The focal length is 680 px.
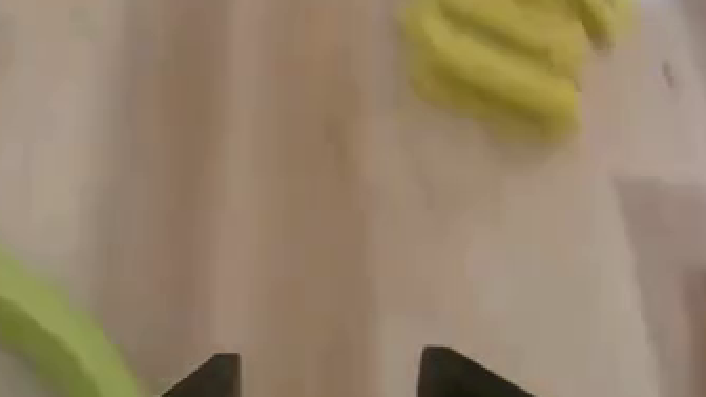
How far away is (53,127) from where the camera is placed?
196 mm

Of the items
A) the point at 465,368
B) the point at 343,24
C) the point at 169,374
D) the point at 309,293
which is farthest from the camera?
the point at 343,24

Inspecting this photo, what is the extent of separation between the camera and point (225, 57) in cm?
22.4

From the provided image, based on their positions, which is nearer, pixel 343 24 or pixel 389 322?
pixel 389 322

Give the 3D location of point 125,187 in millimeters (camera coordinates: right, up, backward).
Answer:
(-66, 3, -193)

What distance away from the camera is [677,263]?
0.232 meters

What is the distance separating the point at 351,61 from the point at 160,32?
0.211 ft

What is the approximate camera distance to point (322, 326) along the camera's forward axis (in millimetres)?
188

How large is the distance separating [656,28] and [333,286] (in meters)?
0.178

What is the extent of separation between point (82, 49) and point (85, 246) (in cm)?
6.9

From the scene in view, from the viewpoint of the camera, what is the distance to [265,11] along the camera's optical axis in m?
0.238

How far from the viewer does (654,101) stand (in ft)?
0.871

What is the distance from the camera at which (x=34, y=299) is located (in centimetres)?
15.7

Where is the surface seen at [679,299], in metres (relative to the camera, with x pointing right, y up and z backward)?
(0.102, -0.032, -0.225)

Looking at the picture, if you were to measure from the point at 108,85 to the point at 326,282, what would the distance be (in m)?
0.091

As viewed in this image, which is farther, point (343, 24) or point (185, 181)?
point (343, 24)

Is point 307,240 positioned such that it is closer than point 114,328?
No

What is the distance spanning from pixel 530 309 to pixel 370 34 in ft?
0.355

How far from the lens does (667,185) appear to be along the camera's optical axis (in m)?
0.247

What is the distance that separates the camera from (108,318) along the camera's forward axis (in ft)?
0.567

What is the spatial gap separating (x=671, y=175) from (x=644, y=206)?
0.064ft

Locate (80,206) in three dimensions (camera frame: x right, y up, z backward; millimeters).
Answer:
(-77, -2, -186)

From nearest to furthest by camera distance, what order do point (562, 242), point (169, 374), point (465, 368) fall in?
point (465, 368) < point (169, 374) < point (562, 242)
